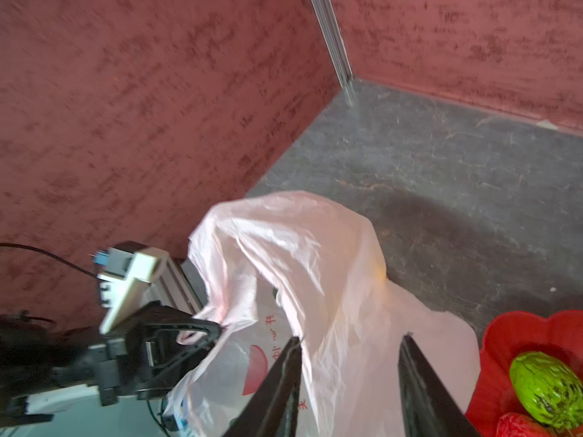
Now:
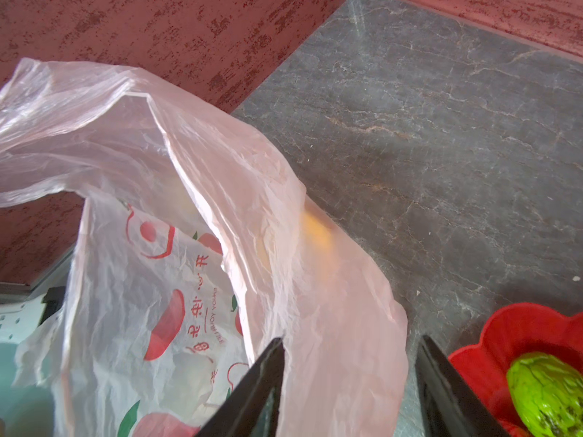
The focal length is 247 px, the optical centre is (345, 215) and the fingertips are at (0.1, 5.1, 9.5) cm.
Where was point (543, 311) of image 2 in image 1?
[527, 316]
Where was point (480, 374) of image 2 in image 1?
[487, 376]
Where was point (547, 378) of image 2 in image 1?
[537, 368]
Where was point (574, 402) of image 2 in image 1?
[558, 382]
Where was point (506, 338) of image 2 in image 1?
[503, 343]
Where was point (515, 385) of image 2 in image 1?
[515, 380]
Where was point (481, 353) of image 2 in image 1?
[485, 358]
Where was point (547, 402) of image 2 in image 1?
[539, 386]
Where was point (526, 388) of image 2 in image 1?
[522, 379]
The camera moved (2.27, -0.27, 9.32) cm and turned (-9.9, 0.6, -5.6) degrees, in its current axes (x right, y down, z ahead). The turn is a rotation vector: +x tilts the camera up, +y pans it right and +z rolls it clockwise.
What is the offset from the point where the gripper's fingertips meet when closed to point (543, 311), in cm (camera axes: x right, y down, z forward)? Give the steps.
Match in image 1: (527, 316)
Lens distortion: small
Without the rotation = (527, 316) rotated by (9.9, -0.6, 5.6) degrees = (505, 284)
Disparity in x = 505 - 543 = -38 px
Pixels from centre = 505 - 345 = 160 px
Depth = (focal length * move right - pixels from centre * move ahead) / disparity = (247 * 2.27 - 160 * 9.32) / (-38) = (560.69 - 1491.2) / (-38) = -930.51 / (-38) = 24.5 cm
Right of the camera: about 19.8 cm
Down from the camera: about 8.9 cm
From the fingertips = (right, down, depth) - fingertips = (19.8, 8.9, 24.5) - (0.1, 5.1, 9.5) = (19.7, 3.8, 15.0) cm
Between the fingers? no
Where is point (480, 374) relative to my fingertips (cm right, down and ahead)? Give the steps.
Match in image 1: (487, 376)
Lens distortion: small
Without the rotation = (487, 376) rotated by (9.9, -0.6, 5.6) degrees = (458, 331)
Disparity in y = 331 - 374 = -43 px
Pixels from centre = 331 - 215 = 116 px
Depth = (focal length * move down - pixels from centre * move ahead) / disparity = (247 * (-0.27) - 116 * 9.32) / (-43) = (-66.69 - 1081.12) / (-43) = -1147.81 / (-43) = 26.7 cm
Right of the camera: about 14.7 cm
Down from the camera: about 16.1 cm
From the fingertips = (right, down, depth) - fingertips = (14.7, 16.1, 26.7) - (0.1, 5.1, 9.5) = (14.6, 11.0, 17.2) cm
Between the fingers? no
